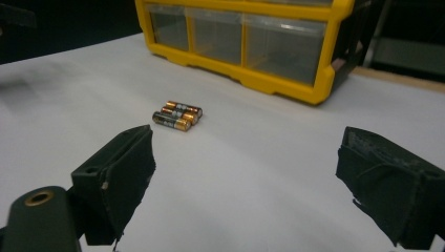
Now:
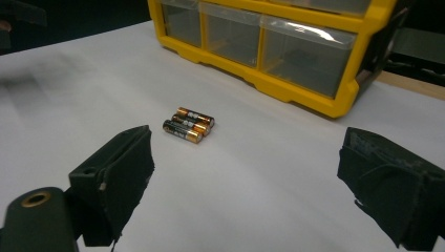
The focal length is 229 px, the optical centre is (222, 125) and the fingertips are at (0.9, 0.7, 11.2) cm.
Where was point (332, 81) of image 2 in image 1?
[311, 71]
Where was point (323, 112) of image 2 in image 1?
[305, 100]
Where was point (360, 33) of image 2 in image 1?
[329, 20]
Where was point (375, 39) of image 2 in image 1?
[344, 30]
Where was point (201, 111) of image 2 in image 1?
[189, 103]
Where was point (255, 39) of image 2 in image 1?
[238, 38]
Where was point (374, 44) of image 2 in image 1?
[344, 37]
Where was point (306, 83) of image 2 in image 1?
[288, 74]
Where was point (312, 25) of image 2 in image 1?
[288, 19]
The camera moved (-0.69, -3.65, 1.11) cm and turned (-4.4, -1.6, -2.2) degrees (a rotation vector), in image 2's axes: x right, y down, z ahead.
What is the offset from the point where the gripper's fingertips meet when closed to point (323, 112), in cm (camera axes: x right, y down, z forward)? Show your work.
In image 1: (305, 100)
Lens distortion: small
Without the rotation = (305, 100) rotated by (4.4, 1.6, 2.2) degrees = (315, 85)
Shift in y = 85 - 112 = -27 px
Pixels from centre = 85 - 125 = -40 px
Depth = (focal length * move down - pixels from centre * move ahead) / shift = (229 * (-3.65) - (-40) * 1.11) / (-27) = (-835.85 - (-44.4)) / (-27) = -791.45 / (-27) = 29.3 cm
Right of the camera ≈ 13.1 cm
Down from the camera ≈ -1.7 cm
From the fingertips = (right, down, depth) - fingertips = (13.1, -1.7, 29.3) - (0.9, 0.7, 11.2) = (12.2, -2.4, 18.1) cm
Is that point where the fingertips would close? no
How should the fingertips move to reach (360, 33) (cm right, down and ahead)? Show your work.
In image 1: (329, 20)
Lens distortion: small
Without the rotation = (329, 20) rotated by (4.4, 1.6, 2.2) degrees = (346, 1)
Shift in y = 1 - 33 = -32 px
Pixels from centre = 1 - 125 = -124 px
Depth = (focal length * move down - pixels from centre * move ahead) / shift = (229 * (-3.65) - (-124) * 1.11) / (-32) = (-835.85 - (-137.64)) / (-32) = -698.21 / (-32) = 21.8 cm
Right of the camera ≈ 13.3 cm
Down from the camera ≈ -8.9 cm
From the fingertips = (right, down, depth) - fingertips = (13.3, -8.9, 21.8) - (0.9, 0.7, 11.2) = (12.4, -9.6, 10.6) cm
Is that point where the fingertips would close? no
